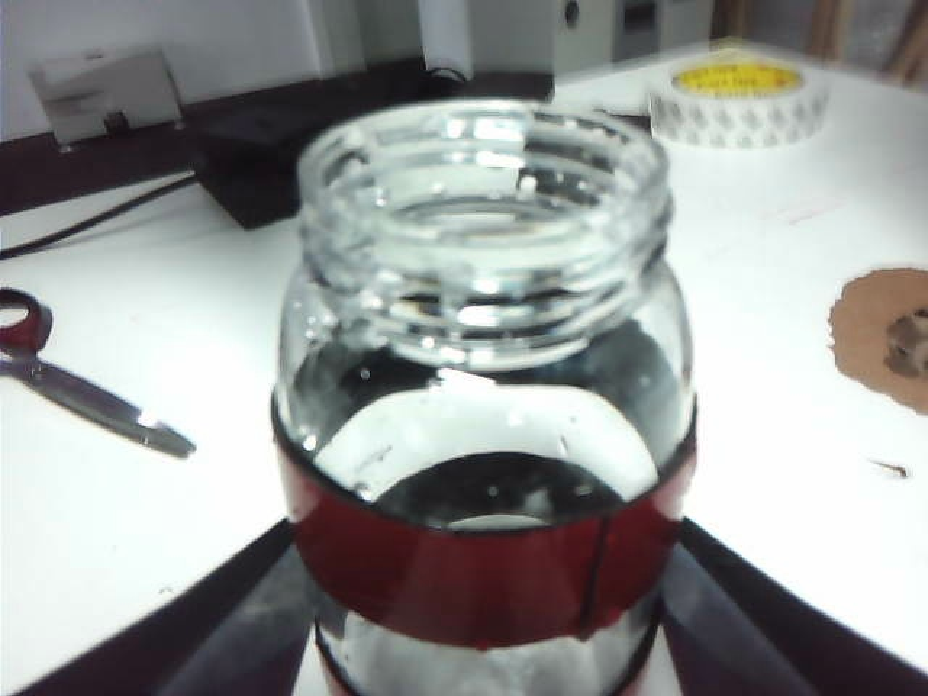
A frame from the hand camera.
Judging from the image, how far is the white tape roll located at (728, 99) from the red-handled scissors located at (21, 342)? 405 mm
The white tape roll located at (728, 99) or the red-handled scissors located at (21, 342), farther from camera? the white tape roll
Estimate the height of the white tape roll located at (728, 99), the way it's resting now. 26 mm
